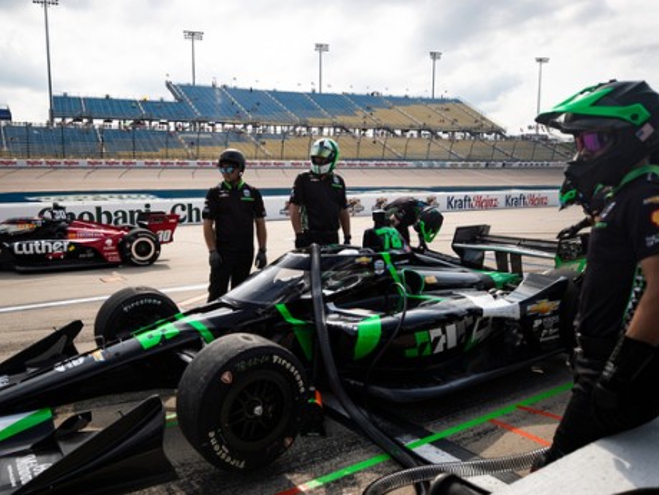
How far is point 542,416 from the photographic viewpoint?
4.11 meters

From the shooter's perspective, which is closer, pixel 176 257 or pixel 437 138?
pixel 176 257

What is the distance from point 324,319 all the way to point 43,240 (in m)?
7.93

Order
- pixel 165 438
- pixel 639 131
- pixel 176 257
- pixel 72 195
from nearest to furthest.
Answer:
pixel 639 131 < pixel 165 438 < pixel 176 257 < pixel 72 195

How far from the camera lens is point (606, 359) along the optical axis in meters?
2.23

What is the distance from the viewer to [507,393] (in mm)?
4496

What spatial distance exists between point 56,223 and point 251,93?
53037 mm

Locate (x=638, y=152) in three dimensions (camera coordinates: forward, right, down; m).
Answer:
(2.22, 1.18, -0.37)

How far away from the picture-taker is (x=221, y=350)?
2.95m

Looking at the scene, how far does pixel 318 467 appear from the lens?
324cm

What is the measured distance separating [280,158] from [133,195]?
77.8ft

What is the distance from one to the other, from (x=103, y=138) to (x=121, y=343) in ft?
138

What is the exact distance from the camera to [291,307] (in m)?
3.92

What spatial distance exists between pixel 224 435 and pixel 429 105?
227 ft

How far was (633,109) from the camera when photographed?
2.23 meters

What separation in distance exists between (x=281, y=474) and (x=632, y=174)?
7.74ft

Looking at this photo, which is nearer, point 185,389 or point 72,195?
point 185,389

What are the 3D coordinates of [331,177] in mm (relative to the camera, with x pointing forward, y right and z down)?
(5907, 9, -767)

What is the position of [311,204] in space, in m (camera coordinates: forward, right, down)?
(5.88, -0.21, -0.47)

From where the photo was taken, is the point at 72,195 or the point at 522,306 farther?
the point at 72,195

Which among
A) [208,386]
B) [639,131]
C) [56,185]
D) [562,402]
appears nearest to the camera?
[639,131]

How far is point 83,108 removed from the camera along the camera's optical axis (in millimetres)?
47953

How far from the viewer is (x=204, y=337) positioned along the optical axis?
3646 millimetres
